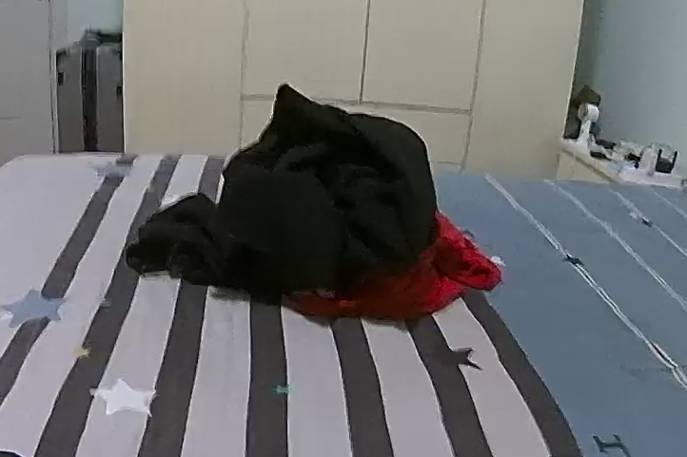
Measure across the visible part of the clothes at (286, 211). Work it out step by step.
True span ≈ 29.1 cm
Edge pixels: (264, 302), (315, 101)
Apparent span = √((315 - 264)² + (302 - 101)²) = 207 px
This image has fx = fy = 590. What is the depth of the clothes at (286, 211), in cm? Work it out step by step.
Distance from the camera = focal length × true span / apparent span = 590 × 29.1 / 207 = 82.9 cm
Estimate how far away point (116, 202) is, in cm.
115.4
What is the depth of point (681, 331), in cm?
83.4
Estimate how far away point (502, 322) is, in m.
0.830
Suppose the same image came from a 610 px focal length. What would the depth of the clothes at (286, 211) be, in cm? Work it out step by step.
Distance from the camera = focal length × true span / apparent span = 610 × 29.1 / 207 = 85.8 cm
